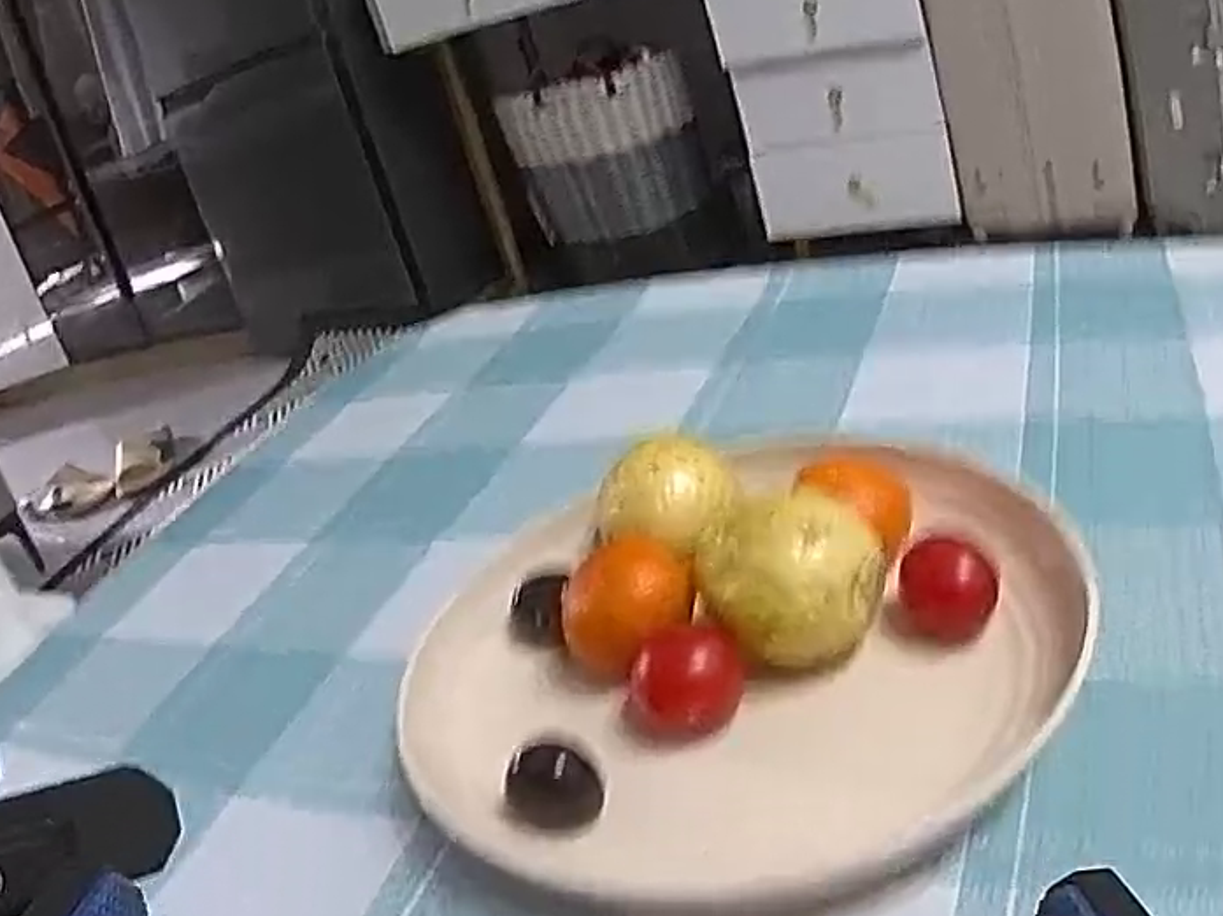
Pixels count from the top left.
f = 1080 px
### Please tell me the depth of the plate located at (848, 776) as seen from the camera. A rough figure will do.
Approx. 26 cm

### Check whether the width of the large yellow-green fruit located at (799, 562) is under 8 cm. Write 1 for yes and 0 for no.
1

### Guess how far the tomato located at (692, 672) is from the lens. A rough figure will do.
Approx. 28 cm

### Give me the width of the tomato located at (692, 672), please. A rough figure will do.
Approx. 3 cm

